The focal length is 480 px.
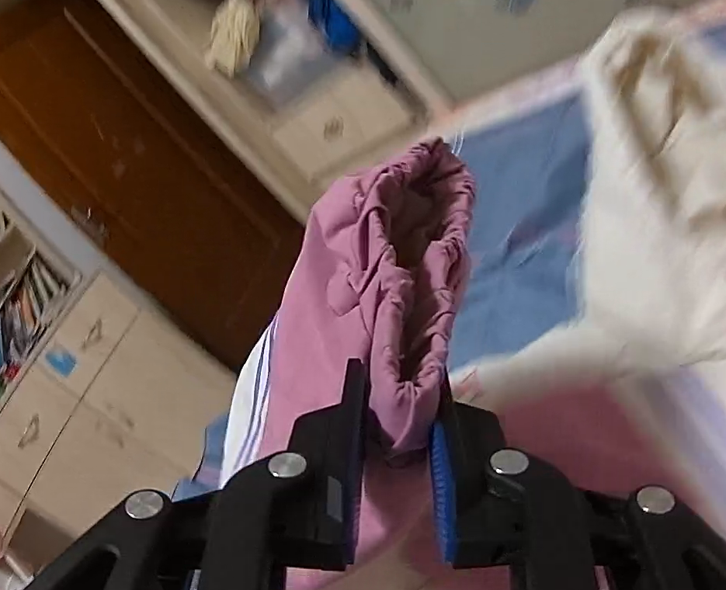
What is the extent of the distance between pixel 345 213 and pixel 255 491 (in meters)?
0.082

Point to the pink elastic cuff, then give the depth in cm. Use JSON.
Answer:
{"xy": [415, 289], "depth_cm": 11.1}

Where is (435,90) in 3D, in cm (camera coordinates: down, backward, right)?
(-45.7, -99.4, 15.8)

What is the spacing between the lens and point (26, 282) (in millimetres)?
1619

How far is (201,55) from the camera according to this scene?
4.087 ft

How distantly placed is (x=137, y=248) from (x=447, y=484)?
6.624 ft

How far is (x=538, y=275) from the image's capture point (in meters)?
0.430

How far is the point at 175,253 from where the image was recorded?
1.963m

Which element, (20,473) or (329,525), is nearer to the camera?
(329,525)

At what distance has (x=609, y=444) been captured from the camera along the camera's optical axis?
0.255 meters

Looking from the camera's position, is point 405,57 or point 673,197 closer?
point 673,197

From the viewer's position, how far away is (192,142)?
212.0cm

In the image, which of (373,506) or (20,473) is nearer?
(373,506)

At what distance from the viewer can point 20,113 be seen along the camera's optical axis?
151.9 centimetres

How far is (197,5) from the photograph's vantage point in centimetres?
123.8

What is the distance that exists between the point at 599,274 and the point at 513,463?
301 mm

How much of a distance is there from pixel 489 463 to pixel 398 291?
0.045 meters

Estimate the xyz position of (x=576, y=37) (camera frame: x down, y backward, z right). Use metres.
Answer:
(-0.507, -0.782, 0.420)
